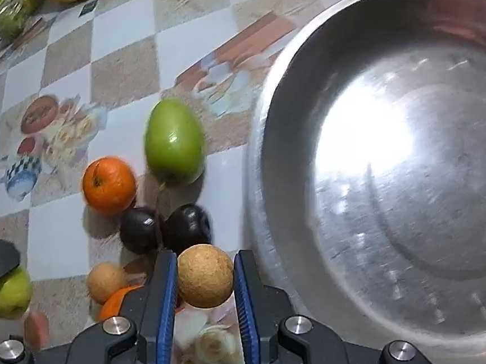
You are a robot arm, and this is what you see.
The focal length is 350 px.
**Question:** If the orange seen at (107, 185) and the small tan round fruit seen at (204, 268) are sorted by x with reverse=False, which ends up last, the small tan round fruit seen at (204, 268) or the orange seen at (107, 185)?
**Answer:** the small tan round fruit

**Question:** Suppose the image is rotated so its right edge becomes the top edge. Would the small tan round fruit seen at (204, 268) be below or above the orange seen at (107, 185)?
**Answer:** above

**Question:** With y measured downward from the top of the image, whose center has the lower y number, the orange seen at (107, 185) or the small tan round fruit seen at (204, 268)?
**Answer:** the orange

